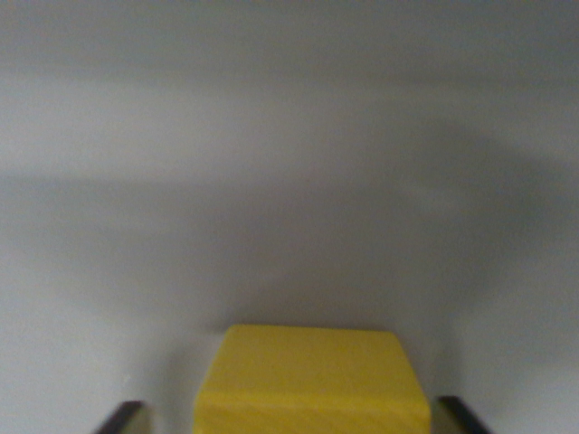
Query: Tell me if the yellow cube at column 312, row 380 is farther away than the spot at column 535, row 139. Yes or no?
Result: no
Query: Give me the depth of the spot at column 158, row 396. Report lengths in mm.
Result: 143mm
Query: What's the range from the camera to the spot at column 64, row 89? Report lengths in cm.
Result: 13.0cm
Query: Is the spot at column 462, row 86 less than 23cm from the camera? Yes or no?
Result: yes
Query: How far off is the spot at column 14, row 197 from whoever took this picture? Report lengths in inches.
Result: 5.3in
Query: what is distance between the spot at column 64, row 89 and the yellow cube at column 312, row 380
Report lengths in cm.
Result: 8.7cm
